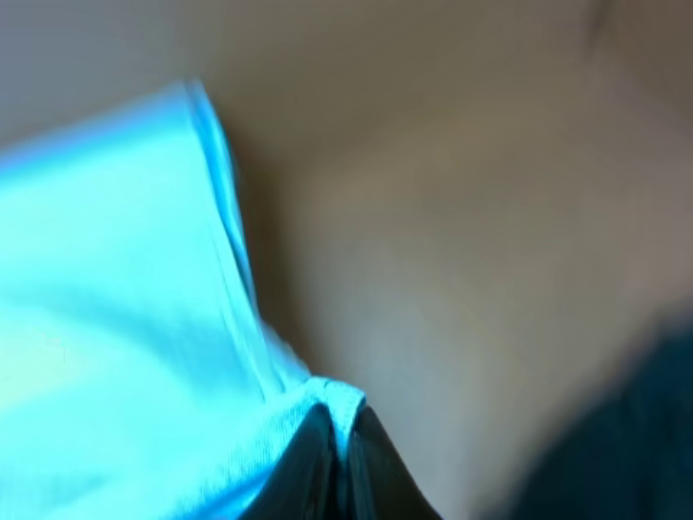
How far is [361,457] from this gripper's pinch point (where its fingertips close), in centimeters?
2.7

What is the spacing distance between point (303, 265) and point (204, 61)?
0.257 meters

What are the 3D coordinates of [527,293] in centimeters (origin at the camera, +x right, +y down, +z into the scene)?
(19.5, 3.7, 50.6)

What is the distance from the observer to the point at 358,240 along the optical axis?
567 mm

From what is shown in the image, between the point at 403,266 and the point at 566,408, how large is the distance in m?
0.219

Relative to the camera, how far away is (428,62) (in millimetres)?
499

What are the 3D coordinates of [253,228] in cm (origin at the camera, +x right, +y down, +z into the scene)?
(-11.8, -3.9, 59.1)

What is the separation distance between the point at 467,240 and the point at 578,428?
0.729ft

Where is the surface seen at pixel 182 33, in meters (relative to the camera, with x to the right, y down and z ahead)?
(-0.127, -0.175, 0.358)

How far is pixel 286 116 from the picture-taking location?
0.475 m

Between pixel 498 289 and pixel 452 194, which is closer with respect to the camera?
pixel 498 289

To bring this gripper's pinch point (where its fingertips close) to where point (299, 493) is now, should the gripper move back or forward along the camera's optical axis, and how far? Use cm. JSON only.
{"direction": "back", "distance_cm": 3.6}

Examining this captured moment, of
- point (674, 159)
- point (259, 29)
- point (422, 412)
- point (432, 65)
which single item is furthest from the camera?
point (674, 159)

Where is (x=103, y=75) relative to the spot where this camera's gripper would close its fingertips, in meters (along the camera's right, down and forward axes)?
(-0.187, -0.177, 0.263)

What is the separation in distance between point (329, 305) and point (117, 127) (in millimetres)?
280

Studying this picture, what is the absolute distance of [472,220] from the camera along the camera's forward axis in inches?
21.80

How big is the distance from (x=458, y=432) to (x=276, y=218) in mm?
328

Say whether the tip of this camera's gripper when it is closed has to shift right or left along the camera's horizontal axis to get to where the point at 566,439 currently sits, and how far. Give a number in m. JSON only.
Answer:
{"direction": "right", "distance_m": 0.207}

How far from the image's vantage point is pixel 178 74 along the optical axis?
384 mm

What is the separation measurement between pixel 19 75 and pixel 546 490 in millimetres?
541

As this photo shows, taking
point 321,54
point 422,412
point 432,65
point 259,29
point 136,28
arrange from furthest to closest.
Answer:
point 432,65 > point 422,412 > point 321,54 > point 259,29 > point 136,28

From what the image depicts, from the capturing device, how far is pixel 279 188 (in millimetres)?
562

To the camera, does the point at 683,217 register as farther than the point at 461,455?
Yes

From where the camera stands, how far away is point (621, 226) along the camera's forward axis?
520 millimetres

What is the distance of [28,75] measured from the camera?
334 millimetres

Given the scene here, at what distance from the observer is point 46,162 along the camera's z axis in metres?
0.390
